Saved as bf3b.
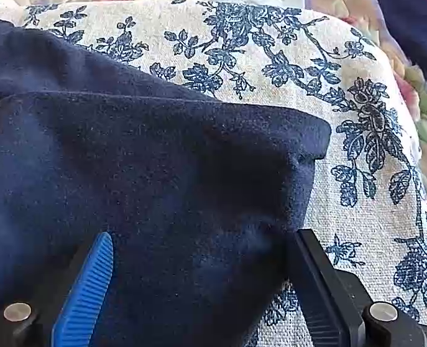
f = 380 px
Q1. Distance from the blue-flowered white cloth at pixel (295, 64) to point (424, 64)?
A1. 52.0 cm

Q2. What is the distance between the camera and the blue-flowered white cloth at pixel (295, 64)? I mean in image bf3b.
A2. 19.0 cm

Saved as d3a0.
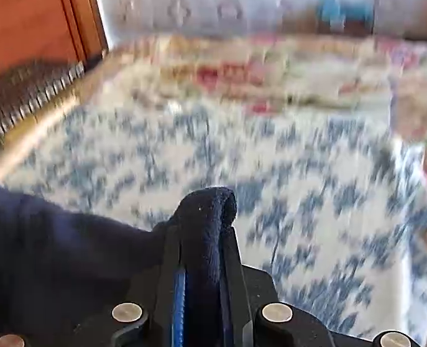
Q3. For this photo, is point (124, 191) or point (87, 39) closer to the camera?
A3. point (124, 191)

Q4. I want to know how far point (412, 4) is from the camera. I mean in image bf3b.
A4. 69.6 cm

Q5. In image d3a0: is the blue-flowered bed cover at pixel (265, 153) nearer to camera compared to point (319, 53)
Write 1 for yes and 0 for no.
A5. 1

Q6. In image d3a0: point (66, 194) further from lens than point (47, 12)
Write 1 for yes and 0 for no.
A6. 0

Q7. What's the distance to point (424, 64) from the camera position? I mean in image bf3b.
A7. 57.9 cm

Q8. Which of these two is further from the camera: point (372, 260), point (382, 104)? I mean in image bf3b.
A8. point (382, 104)

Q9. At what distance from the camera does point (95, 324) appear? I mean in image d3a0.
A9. 7.2 cm

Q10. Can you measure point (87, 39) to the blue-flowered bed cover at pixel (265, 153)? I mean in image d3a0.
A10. 127.8 cm

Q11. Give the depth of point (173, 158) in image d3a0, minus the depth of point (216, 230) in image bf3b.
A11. 39.0 cm

